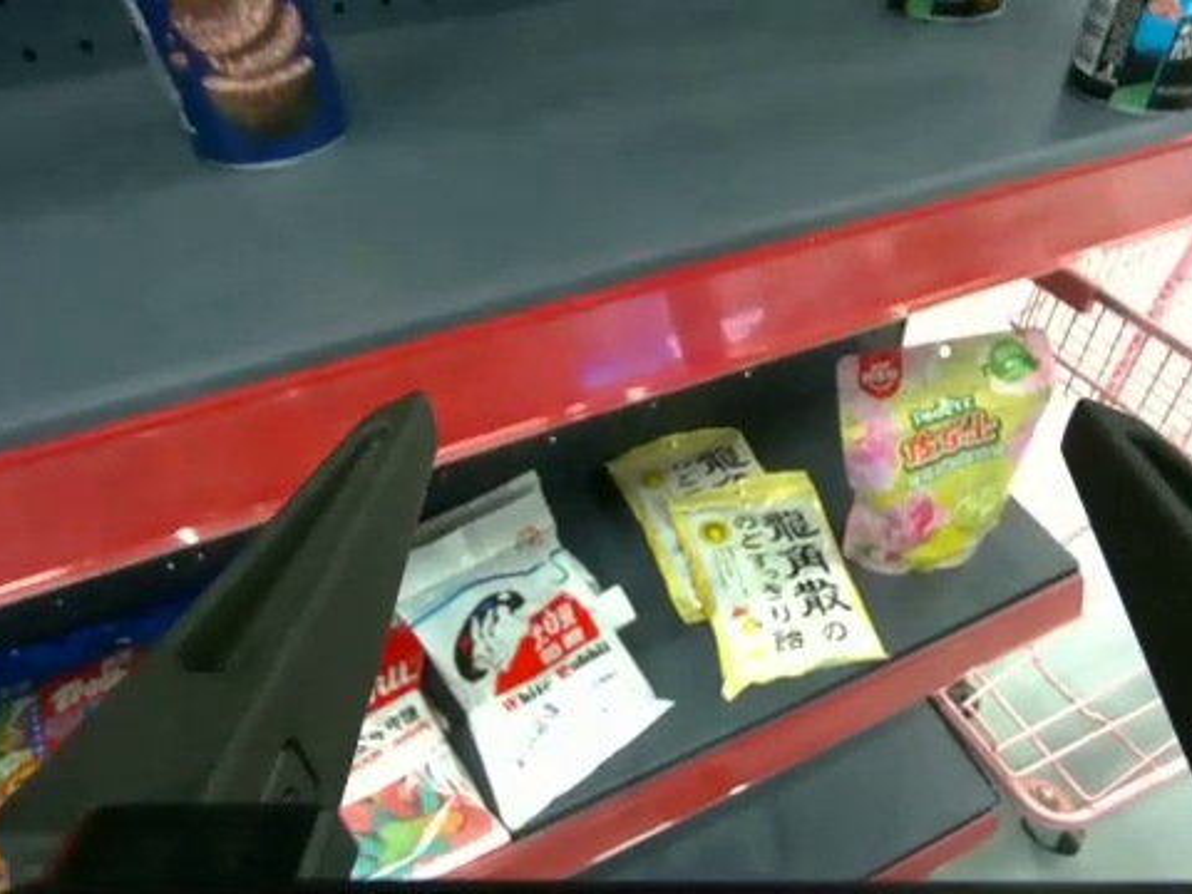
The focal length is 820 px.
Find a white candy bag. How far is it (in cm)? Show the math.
Pixel: (505, 607)
Endpoints: (449, 687), (625, 599)
Size in the image = √((625 − 449)² + (687 − 599)²) = 197 px
Actual size ≈ 14.4 cm
Depth = focal length × actual size ÷ size in the image = 820 × 14.4 ÷ 197 = 59.9 cm
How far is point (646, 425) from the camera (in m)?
0.76
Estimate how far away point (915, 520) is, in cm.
65.0
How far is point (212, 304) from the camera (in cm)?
27.1
